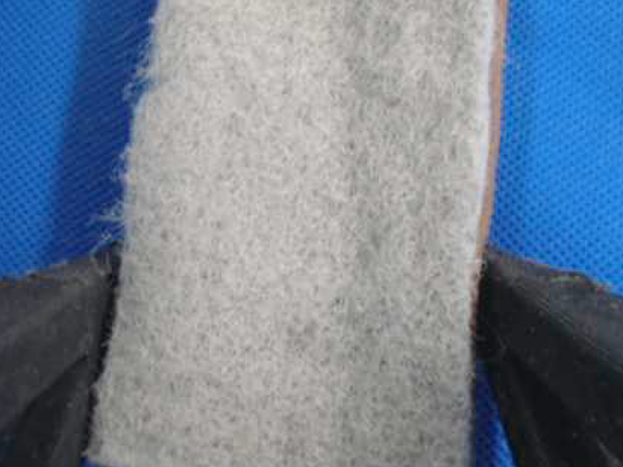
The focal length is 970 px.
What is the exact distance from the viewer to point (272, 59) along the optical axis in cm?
13.7

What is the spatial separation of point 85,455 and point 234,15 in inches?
2.59

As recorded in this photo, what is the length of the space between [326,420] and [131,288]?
33 mm

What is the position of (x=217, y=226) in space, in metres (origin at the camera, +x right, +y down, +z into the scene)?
(-0.013, -0.001, 0.133)

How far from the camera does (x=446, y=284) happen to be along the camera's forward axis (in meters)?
0.131

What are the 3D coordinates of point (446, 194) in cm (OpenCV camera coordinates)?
(1.8, -0.5, 13.1)

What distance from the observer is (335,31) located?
0.138 meters

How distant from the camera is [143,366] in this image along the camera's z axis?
0.134m

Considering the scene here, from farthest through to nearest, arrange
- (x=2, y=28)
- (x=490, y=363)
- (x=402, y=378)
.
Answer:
(x=2, y=28)
(x=490, y=363)
(x=402, y=378)

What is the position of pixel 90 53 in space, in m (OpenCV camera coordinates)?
(-0.040, -0.033, 0.176)

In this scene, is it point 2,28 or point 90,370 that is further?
point 2,28

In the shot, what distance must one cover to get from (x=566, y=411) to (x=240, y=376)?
0.046 m

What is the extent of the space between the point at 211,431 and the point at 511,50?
83 millimetres

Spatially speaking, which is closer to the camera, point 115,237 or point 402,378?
point 402,378

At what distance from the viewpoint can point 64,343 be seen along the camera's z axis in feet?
0.434

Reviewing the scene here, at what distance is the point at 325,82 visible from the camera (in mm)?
137

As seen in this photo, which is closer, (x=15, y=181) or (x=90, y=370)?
(x=90, y=370)

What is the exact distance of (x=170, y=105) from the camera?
0.443 feet

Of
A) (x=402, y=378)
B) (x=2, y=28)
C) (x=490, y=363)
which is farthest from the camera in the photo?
(x=2, y=28)

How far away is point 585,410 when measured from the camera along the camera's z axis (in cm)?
11.5

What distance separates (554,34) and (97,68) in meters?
0.081

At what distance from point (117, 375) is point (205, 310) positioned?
0.051 ft

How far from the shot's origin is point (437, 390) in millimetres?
132
